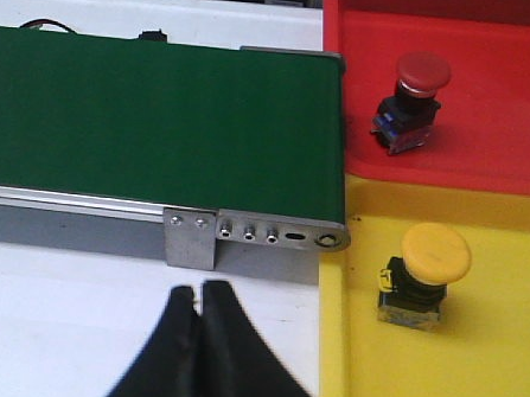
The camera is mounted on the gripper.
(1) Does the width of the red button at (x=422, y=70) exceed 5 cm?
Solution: No
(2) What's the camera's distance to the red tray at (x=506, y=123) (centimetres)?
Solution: Approx. 48.5 cm
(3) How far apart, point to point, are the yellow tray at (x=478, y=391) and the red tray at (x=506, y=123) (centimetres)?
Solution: Approx. 23.3 cm
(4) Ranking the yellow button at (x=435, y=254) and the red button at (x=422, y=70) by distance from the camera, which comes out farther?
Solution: The red button
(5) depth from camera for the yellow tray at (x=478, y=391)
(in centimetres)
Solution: Approx. 35.1 cm
